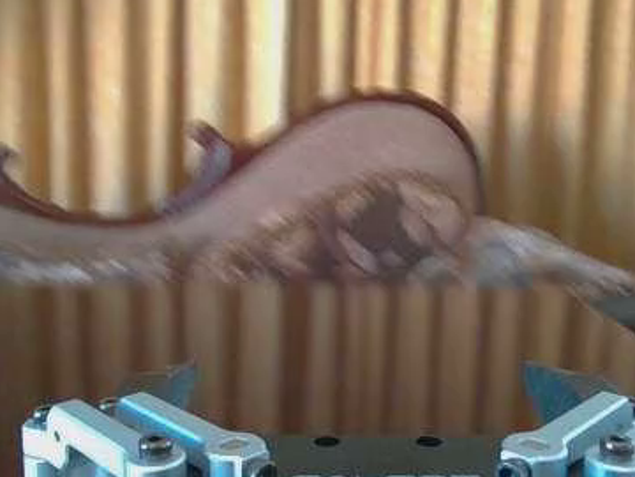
i need the depth for the surface at column 279, row 89
2.38 meters.
Taking the surface at column 6, row 442 as the reference, how far behind it is the surface at column 411, row 257 in depth?
1.28 meters.
What distance separates the surface at column 302, row 2 from the surface at column 194, row 198?
0.89 meters.
Which lies at a shorter distance from the camera: the surface at column 440, row 393 or the surface at column 302, row 2?
The surface at column 440, row 393.
Are the camera and the surface at column 62, row 165 separated by more than 5 meters?
Nope.
The surface at column 194, row 198: less than 3 meters from camera?
Yep.
